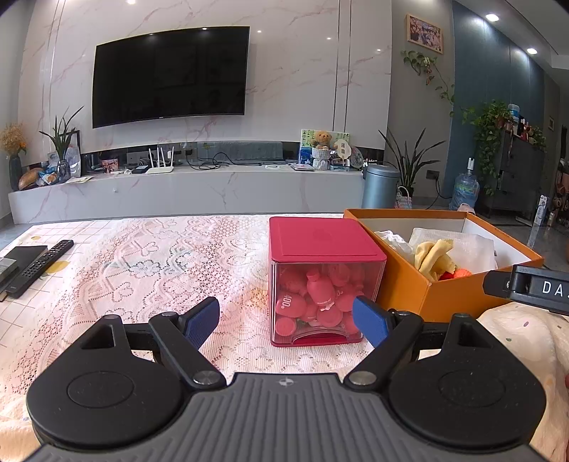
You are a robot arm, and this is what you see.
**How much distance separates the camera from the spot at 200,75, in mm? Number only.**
1505

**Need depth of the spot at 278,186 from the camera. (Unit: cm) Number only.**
179.5

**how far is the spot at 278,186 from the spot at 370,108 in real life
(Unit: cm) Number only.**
100.4

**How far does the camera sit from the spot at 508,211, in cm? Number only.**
229.0

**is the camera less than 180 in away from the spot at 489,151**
yes

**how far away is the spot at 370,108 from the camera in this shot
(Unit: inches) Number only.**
73.7

